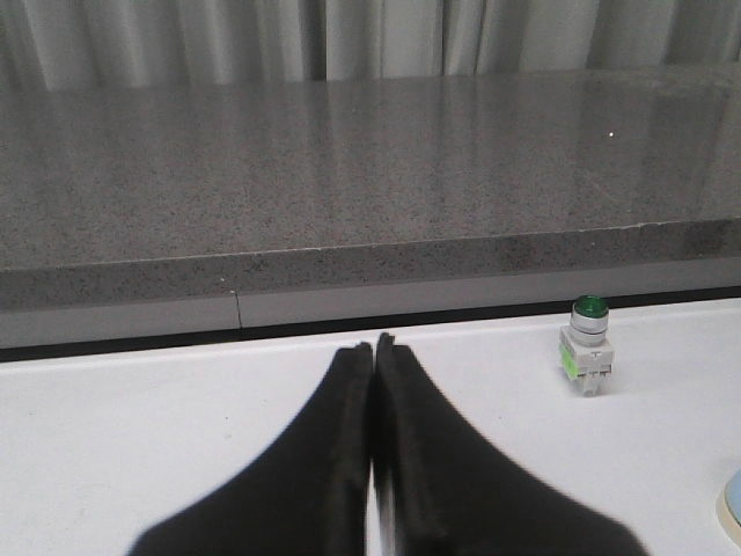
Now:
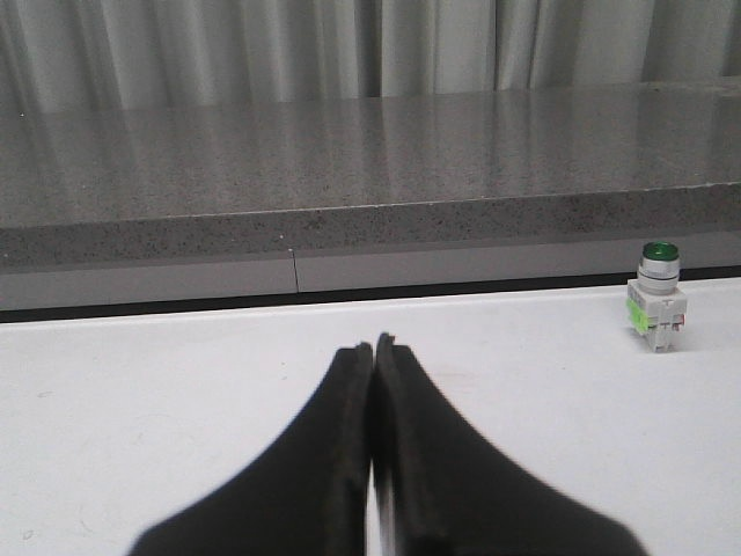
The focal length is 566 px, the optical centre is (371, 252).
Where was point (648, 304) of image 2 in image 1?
[578, 355]
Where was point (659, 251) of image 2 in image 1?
[589, 308]
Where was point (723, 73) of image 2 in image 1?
[664, 60]
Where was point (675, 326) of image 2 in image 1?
[603, 373]
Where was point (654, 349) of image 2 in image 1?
[583, 393]
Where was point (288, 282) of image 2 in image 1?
[230, 318]
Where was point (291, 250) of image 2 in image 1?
[233, 292]
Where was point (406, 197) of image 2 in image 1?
[350, 237]
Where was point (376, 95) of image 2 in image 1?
[322, 78]
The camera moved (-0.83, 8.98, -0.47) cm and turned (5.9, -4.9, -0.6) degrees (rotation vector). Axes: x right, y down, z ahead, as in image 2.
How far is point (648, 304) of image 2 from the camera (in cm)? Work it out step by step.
In image 1: (578, 355)
Lens distortion: small
Corrected for the turn = (578, 355) rotated by (-5.9, 4.9, 0.6) degrees = (639, 424)
Disparity in y = 424 - 304 = 120 px
Pixels from centre = 424 - 252 = 172 px
Depth = (focal length * move down - pixels from centre * move ahead) / disparity = (566 * 8.98 - 172 * (-0.47)) / 120 = (5082.68 - (-80.84)) / 120 = 5163.52 / 120 = 43.0 cm
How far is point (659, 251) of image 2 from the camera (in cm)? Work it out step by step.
In image 1: (589, 308)
Lens distortion: small
Corrected for the turn = (589, 308) rotated by (-5.9, 4.9, 0.6) degrees = (650, 374)
Disparity in y = 374 - 251 = 123 px
Pixels from centre = 374 - 252 = 122 px
Depth = (focal length * move down - pixels from centre * move ahead) / disparity = (566 * 8.98 - 122 * (-0.47)) / 123 = (5082.68 - (-57.34)) / 123 = 5140.02 / 123 = 41.8 cm
